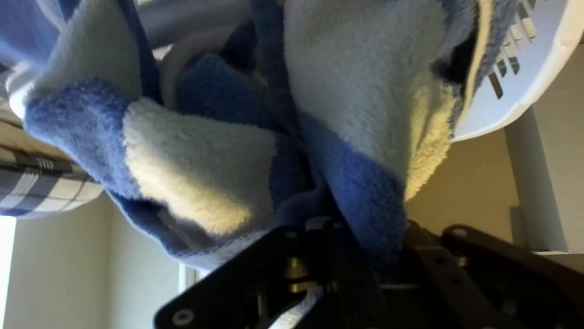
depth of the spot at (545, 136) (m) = 1.28
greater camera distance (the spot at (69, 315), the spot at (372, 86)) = spot at (69, 315)
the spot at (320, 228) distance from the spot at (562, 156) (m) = 1.49
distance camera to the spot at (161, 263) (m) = 1.61
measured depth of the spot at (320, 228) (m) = 0.13
